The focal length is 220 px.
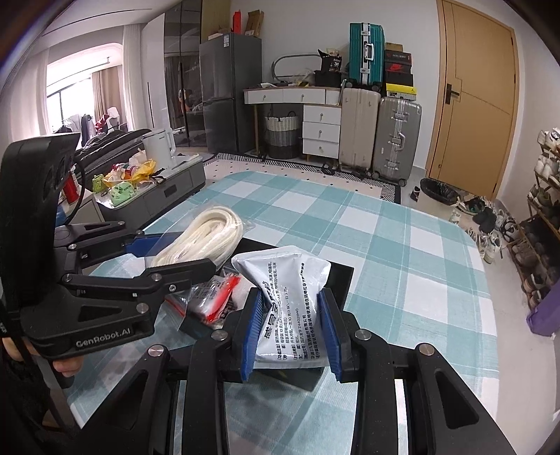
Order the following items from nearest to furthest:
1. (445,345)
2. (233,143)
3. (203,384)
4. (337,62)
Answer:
(203,384), (445,345), (337,62), (233,143)

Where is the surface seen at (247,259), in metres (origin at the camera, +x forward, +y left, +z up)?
(0.130, 0.026, -0.010)

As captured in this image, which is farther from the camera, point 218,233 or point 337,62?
point 337,62

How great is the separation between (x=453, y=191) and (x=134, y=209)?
1.626 meters

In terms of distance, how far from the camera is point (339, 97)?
4.776ft

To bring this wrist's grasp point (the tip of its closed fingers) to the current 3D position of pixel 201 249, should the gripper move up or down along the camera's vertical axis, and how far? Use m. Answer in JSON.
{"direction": "up", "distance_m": 0.031}

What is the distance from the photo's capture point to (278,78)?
181.3 centimetres

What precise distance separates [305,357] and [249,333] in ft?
0.123

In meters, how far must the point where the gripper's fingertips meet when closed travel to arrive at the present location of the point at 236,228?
0.072

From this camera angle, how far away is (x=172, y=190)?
923mm

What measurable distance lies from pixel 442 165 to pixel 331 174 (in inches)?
48.54

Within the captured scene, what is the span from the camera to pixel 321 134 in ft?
5.602

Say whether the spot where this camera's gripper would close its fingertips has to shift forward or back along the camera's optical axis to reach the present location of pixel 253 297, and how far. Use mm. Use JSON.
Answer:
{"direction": "back", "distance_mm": 18}

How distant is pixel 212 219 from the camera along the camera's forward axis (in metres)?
0.168

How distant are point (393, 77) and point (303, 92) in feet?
2.558

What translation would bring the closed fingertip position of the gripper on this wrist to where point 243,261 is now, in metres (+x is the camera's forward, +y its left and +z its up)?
(0.000, 0.030, 0.025)

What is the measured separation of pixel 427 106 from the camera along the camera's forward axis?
1429 millimetres

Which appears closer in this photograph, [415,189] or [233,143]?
[415,189]

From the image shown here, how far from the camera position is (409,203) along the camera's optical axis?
1.400 metres

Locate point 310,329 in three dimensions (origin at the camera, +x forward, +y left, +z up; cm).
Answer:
(11.0, -1.1, -4.7)

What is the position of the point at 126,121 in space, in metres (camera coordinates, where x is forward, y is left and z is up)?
(2.281, 2.649, 1.953)

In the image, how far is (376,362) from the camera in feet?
0.203

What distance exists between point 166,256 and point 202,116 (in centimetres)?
283.0

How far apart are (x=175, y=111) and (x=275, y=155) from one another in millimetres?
1782

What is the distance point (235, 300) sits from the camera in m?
0.212

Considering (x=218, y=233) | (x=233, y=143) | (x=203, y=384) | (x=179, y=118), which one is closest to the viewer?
(x=203, y=384)

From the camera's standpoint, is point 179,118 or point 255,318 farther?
point 179,118
